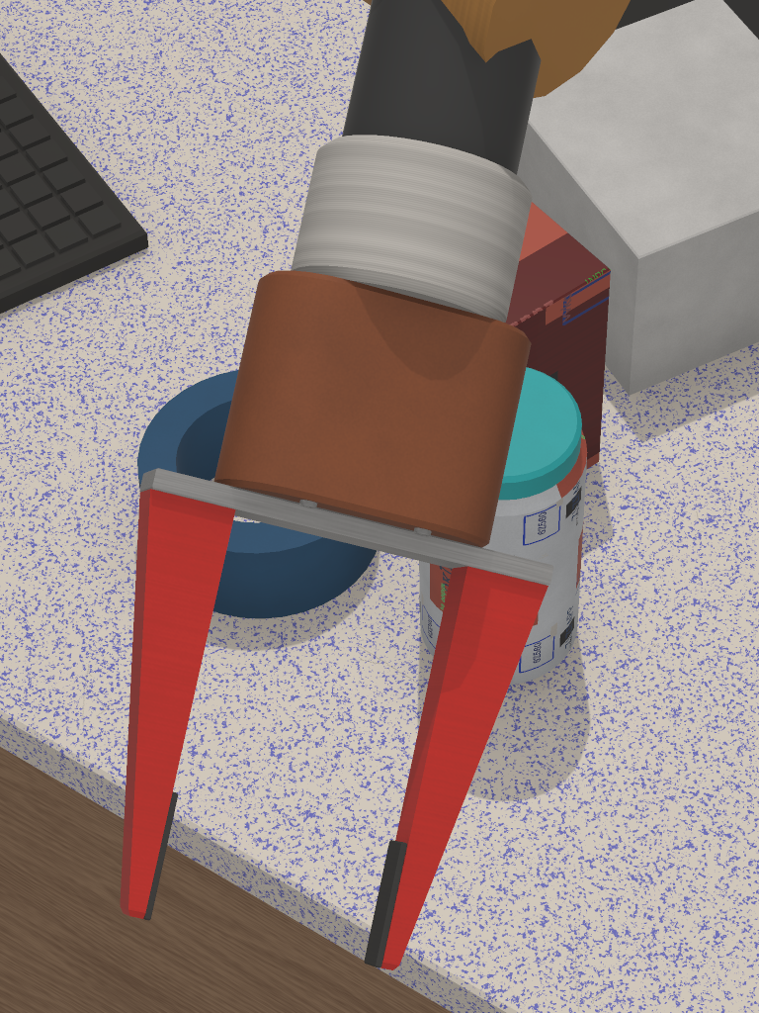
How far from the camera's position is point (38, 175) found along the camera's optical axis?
1.521m

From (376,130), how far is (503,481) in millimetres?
393

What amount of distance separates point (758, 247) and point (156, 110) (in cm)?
35.4

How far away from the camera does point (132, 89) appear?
1586 mm

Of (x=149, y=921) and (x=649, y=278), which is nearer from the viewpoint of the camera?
(x=649, y=278)

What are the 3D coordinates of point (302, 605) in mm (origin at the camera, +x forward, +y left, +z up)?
(1357, 35, -45)

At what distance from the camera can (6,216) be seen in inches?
59.31

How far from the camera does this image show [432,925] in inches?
49.35

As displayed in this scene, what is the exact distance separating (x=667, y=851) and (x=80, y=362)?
0.395 meters

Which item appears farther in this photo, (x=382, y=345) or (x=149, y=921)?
(x=149, y=921)

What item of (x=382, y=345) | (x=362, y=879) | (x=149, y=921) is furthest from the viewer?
(x=149, y=921)

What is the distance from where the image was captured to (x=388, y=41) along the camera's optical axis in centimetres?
84.7

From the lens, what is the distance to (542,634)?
1.304 metres

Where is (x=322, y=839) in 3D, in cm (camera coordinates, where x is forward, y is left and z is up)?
(128.2, 2.5, -14.4)

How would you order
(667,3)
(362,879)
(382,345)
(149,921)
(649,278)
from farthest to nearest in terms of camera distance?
1. (149,921)
2. (667,3)
3. (649,278)
4. (362,879)
5. (382,345)

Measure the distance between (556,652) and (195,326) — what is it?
27.6 cm

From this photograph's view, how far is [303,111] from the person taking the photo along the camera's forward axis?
157.3cm

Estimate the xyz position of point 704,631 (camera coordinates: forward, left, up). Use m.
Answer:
(1.349, -0.148, -0.057)

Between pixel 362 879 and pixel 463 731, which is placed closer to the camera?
pixel 463 731

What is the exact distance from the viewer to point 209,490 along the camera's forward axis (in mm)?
830

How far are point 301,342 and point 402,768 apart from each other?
0.504 meters

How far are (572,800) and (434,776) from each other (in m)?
0.455

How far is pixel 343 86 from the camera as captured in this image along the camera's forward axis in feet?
5.198
